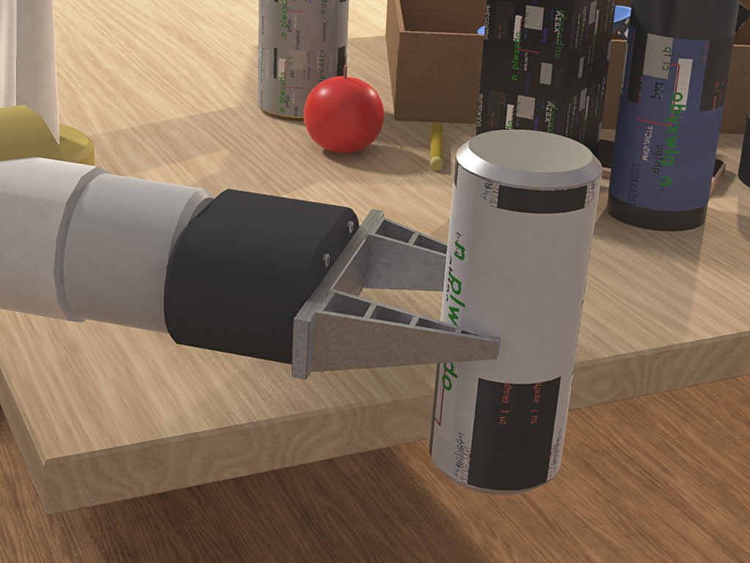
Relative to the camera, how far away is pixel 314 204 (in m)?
0.541

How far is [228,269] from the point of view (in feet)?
1.639

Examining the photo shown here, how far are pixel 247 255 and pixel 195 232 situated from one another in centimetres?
2.4

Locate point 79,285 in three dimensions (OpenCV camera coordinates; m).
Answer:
(-0.115, 0.002, 0.525)

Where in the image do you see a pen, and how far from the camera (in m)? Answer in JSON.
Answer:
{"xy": [436, 147], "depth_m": 1.037}

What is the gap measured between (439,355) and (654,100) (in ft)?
1.495

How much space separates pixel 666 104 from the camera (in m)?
0.889

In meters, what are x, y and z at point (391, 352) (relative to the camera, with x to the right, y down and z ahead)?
(0.006, 0.026, 0.490)

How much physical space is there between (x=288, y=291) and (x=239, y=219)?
0.147 feet

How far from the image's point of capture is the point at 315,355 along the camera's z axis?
0.490m

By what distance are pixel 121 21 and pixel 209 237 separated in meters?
0.954

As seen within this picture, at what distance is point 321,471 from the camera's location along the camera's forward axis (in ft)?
6.322

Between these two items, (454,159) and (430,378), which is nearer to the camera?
(430,378)

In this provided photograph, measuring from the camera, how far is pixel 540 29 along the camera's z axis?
885 millimetres

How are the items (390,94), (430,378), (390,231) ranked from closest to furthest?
(390,231) < (430,378) < (390,94)

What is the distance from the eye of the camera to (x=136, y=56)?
1.281 m

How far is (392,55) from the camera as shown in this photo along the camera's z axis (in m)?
1.226

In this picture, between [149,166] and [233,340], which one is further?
[149,166]
